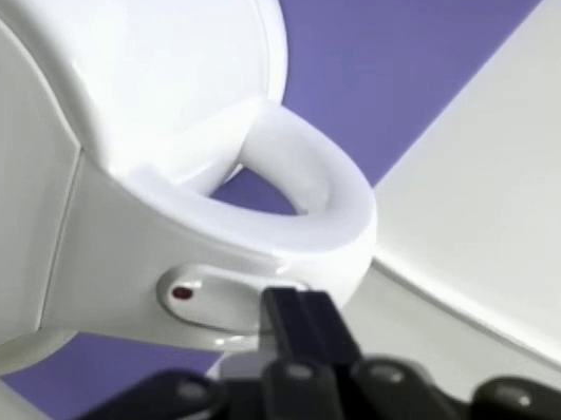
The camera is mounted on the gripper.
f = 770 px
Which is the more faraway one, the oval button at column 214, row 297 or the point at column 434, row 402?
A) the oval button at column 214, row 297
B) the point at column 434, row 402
A
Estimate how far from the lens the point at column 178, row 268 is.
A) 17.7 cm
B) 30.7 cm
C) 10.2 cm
A
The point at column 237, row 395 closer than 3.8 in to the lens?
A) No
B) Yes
A
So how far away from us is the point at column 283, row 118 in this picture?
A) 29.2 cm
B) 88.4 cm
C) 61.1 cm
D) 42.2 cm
A
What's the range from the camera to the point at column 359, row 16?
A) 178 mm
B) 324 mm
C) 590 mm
B
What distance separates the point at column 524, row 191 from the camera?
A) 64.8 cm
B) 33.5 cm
B
